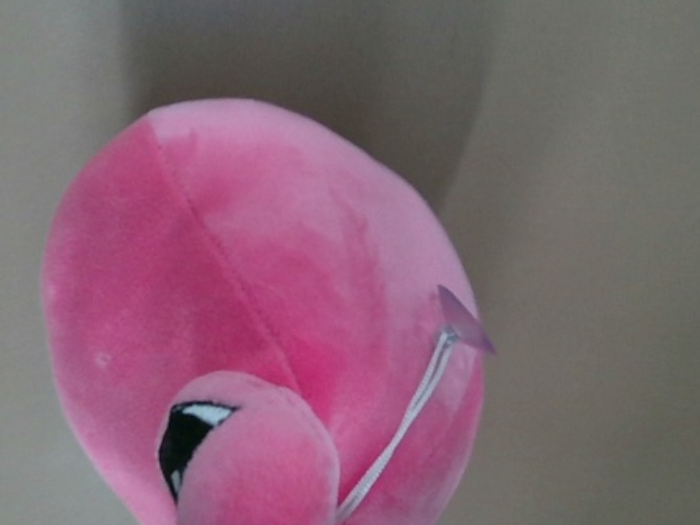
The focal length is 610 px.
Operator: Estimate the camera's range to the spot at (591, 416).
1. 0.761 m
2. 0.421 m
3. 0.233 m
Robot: 2
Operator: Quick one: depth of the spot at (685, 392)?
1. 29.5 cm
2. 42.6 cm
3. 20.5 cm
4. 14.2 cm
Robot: 2
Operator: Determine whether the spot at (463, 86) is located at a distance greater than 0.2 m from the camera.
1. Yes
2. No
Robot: 1
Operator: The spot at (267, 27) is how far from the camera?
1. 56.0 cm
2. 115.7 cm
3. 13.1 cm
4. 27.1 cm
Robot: 4
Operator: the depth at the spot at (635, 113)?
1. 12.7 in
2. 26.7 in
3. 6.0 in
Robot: 1
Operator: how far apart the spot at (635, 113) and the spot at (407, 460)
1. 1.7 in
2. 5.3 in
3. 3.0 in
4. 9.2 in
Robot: 4
